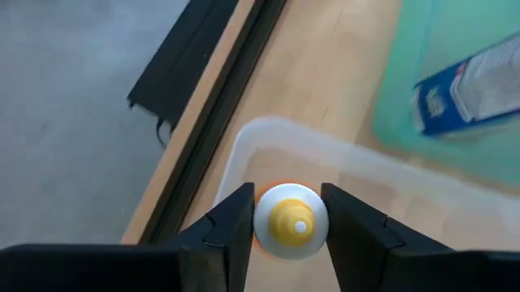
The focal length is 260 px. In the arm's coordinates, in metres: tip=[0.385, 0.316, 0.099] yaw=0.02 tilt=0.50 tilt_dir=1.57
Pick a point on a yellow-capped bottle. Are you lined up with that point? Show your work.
Yellow-capped bottle: pixel (290, 222)
Where the gripper would land: (286, 194)
Gap right in the image: about -0.001 m
Gap up in the image: about -0.009 m
Image right, in the arm's axes = (cos(yaw), sin(yaw)) = (cos(0.02), sin(0.02)) = (1.000, 0.020)
Image up, in the arm's axes = (-sin(yaw), cos(yaw)) = (-0.020, 1.000)
Move = gap right * image right + gap up * image up = -0.001 * (1.000, 0.020) + (-0.009) * (-0.020, 1.000) = (-0.001, -0.009) m
Goal = tip + move = (0.385, 0.316) + (-0.001, -0.009) = (0.384, 0.307) m
Distance to move = sqrt((-0.001)^2 + (-0.009)^2) = 0.009 m
Lined up (within 0.02 m)? 0.009 < 0.02, so yes
